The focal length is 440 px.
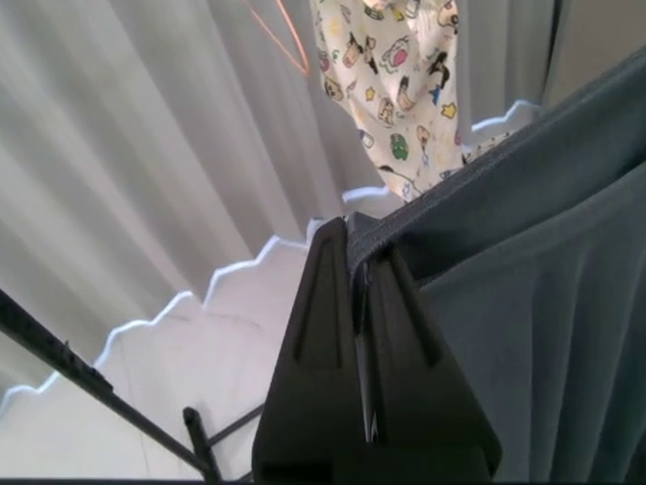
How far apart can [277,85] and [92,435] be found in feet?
3.802

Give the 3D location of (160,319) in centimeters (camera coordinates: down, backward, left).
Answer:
(26.9, -150.3, 56.3)

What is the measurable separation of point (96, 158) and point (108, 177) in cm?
6.1

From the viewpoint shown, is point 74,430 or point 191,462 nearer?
point 191,462

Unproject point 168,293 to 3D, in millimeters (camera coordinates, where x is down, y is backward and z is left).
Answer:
(174, -1495, 532)

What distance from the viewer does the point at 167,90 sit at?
1140mm

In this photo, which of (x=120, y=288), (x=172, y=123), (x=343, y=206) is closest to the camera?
(x=172, y=123)

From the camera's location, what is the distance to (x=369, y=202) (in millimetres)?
1622

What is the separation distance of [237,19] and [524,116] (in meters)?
1.255

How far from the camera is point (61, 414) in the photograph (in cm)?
132.9

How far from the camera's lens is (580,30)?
4.579 feet

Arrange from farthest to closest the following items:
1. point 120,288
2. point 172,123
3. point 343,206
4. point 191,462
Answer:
point 343,206 > point 120,288 > point 172,123 > point 191,462

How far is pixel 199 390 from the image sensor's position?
4.201 feet

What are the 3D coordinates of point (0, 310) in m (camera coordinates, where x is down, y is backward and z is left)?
(0.099, -0.615, 0.467)

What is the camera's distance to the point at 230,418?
119.5cm

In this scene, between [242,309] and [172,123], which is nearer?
[172,123]

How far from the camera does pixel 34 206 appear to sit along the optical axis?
113.8 centimetres

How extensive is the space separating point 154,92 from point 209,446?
0.942m

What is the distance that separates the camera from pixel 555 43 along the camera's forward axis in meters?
1.497

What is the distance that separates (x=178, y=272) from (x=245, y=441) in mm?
587

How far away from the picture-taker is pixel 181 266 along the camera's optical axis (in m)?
1.436

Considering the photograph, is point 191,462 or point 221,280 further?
point 221,280

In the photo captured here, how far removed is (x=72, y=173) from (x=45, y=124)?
142 millimetres
